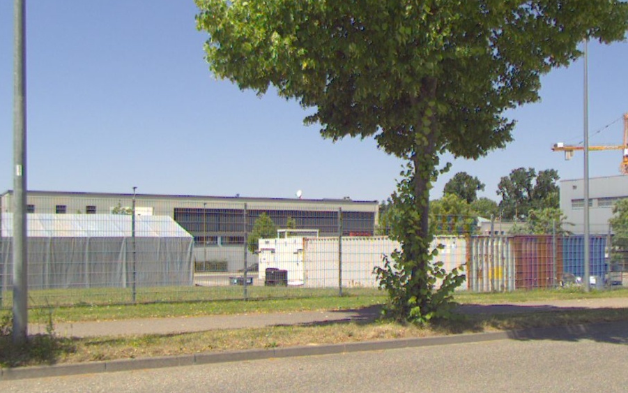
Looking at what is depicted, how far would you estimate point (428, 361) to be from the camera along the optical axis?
781cm

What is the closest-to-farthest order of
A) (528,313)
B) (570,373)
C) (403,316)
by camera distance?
(570,373), (403,316), (528,313)

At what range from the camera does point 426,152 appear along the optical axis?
10377 millimetres

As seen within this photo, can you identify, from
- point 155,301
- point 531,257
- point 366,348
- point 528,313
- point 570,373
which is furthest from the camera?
point 531,257

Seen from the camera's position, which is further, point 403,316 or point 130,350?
point 403,316

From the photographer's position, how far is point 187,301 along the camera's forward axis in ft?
43.7

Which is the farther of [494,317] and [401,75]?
[494,317]

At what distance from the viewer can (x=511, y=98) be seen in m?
12.0

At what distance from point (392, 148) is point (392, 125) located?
75 cm

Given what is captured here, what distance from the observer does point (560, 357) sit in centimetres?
824

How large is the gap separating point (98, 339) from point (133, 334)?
64 cm

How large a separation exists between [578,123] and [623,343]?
11.7m

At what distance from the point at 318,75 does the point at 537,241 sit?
18.5 m

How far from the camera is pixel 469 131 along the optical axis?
40.7 ft

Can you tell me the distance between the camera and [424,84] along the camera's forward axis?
10.4 metres

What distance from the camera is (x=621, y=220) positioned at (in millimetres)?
58594

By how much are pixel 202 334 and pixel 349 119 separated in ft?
14.9

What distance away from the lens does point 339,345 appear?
28.8 feet

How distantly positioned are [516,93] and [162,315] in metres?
6.87

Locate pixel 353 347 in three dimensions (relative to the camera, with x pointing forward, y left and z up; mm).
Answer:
(8547, -493, -1825)

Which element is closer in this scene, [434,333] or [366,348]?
[366,348]

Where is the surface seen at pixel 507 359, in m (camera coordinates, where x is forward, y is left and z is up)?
(8.09, -2.31, -1.86)

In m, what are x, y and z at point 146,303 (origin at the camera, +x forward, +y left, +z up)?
(12.84, 3.15, -1.93)
